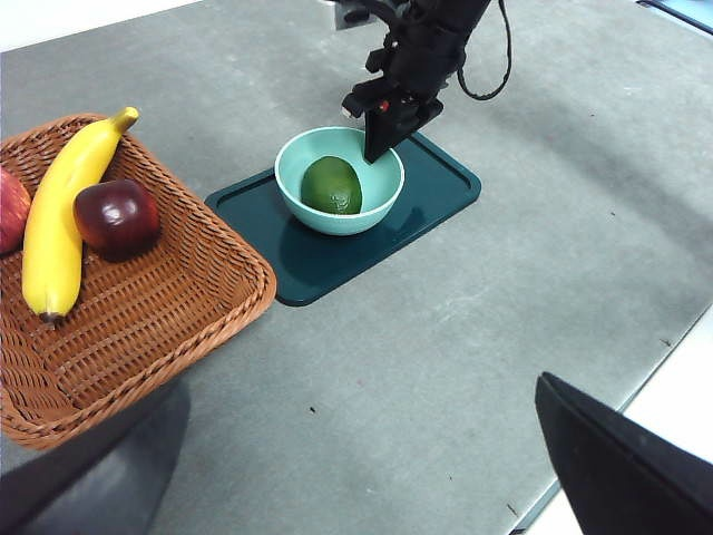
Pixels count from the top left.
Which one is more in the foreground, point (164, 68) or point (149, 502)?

The closer one is point (149, 502).

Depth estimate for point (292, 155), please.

0.494 m from the camera.

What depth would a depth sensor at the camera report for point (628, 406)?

Looks like 0.414 m.

